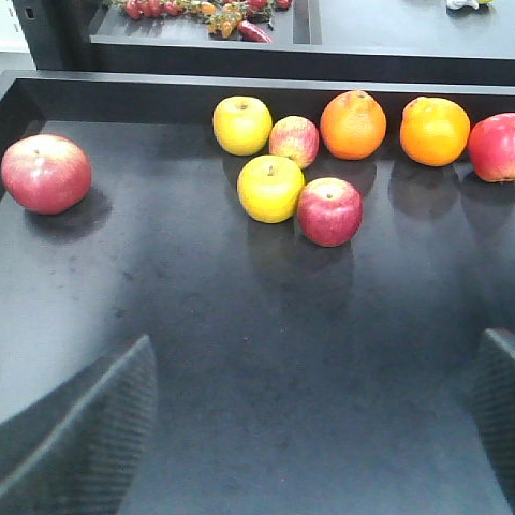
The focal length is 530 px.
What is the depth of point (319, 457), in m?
0.462
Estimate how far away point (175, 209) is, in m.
0.662
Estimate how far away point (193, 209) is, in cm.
66.5
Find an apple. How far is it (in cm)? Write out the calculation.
Position in the image: (45, 168)
Opposite edges: (46, 134), (46, 214)
Apparent size = 214 - 134 = 80 px
Real size ≈ 9.1 cm
Depth = focal length × real size / apparent size = 530 × 9.1 / 80 = 60.3 cm
